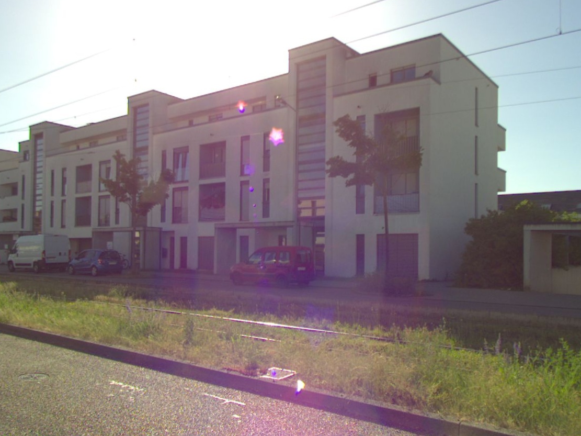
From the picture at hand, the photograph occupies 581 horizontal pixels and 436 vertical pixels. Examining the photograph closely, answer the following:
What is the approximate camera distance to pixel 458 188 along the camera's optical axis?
29.6 meters

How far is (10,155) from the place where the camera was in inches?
2289

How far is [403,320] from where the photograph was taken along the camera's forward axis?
449 inches

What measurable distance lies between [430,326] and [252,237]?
22.5 meters

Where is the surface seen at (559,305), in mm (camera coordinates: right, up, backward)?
(8096, -2597, -16285)

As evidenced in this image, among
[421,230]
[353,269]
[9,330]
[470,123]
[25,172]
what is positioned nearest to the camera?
[9,330]

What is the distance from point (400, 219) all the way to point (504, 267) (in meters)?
6.02

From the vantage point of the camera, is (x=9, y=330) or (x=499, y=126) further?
(x=499, y=126)

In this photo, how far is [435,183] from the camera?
87.7ft

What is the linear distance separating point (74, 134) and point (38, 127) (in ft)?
13.9

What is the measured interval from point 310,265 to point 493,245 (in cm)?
796

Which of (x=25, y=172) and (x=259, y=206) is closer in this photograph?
(x=259, y=206)

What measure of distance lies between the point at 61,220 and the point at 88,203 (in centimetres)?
309

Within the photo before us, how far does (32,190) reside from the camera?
49264 millimetres

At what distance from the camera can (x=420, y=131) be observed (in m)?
26.5

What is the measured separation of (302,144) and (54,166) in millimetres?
26897

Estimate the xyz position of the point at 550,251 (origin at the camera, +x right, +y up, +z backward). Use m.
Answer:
(10.95, -1.40, -22.85)

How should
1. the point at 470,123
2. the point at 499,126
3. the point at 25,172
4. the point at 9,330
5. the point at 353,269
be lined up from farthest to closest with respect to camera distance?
the point at 25,172, the point at 499,126, the point at 470,123, the point at 353,269, the point at 9,330

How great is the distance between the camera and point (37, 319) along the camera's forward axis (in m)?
8.56

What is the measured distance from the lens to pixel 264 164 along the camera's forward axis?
32.3 m

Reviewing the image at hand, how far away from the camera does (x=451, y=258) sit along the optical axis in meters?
28.3

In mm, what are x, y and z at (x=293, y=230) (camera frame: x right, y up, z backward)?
(133, -706, -30724)

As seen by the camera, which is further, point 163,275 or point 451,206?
point 163,275
